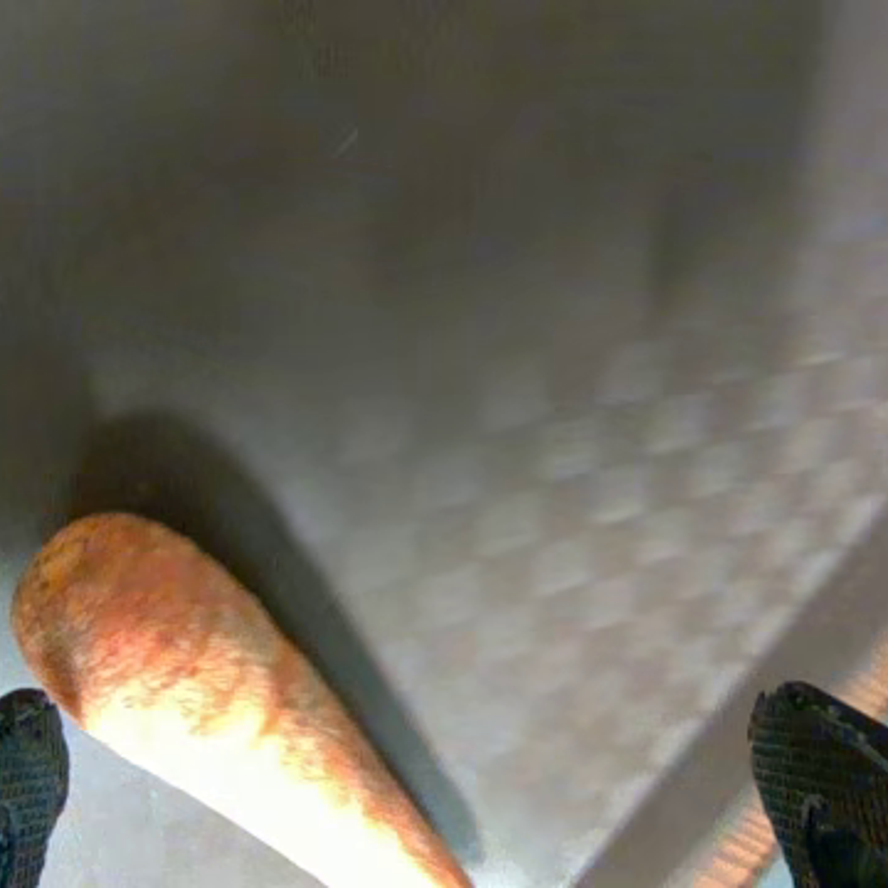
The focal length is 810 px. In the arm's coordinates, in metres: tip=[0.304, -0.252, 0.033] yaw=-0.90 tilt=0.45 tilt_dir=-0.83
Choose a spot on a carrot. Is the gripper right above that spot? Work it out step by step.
Carrot: pixel (164, 662)
Where the gripper would land: (282, 552)
Error right in the image: about -0.024 m
Error up in the image: about 0.001 m
Image right, in the arm's axes = (cos(yaw), sin(yaw)) = (cos(-0.90), sin(-0.90)) = (0.622, -0.783)
Image up, in the arm's axes = (-sin(yaw), cos(yaw)) = (0.783, 0.622)
Move = error right * image right + error up * image up = -0.024 * (0.622, -0.783) + 0.001 * (0.783, 0.622) = (-0.014, 0.019) m
New position = tip + move = (0.304, -0.252) + (-0.014, 0.019) = (0.290, -0.233) m
Distance to move = sqrt((-0.014)^2 + 0.019^2) = 0.024 m
Lined up (within 0.02 m)? 0.024 >= 0.02, so no
